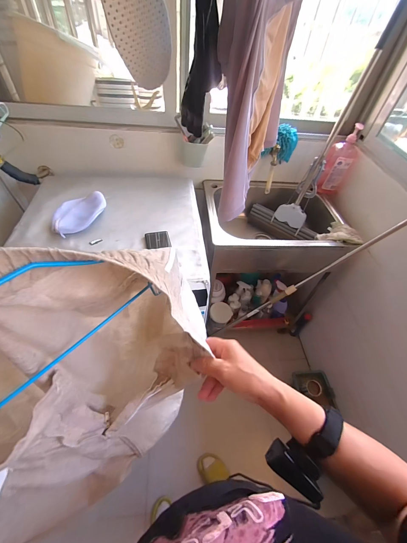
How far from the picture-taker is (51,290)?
196 mm

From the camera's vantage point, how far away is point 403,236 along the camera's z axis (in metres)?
0.80

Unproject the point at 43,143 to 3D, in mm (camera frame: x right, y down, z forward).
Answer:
(-634, -506, 945)

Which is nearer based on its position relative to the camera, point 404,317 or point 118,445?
point 118,445

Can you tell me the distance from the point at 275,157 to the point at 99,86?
0.81 m

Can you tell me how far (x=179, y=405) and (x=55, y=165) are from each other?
1.08m

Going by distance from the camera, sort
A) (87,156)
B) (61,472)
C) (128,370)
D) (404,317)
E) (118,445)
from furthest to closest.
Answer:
(87,156) → (404,317) → (128,370) → (118,445) → (61,472)

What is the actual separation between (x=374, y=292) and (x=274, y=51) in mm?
943

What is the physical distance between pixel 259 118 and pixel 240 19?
0.699 feet

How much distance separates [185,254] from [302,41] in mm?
1410

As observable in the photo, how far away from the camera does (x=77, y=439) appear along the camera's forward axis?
0.28 meters

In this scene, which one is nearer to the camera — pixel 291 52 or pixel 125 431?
pixel 125 431

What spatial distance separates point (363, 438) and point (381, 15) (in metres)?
1.77

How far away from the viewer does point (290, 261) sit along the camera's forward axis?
104.5 centimetres

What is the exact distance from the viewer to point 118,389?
1.537 feet

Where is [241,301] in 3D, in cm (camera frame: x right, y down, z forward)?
(21.9, 17.2, 138.6)

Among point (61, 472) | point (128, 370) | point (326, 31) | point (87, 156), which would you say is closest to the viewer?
point (61, 472)

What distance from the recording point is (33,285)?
18.5 cm

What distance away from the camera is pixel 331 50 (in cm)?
127.8

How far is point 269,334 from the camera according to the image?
153.2 cm

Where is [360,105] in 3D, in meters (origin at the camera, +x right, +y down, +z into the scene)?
(0.662, -0.700, 1.006)

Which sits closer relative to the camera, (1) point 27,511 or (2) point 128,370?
(1) point 27,511

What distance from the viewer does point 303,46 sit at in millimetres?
1281
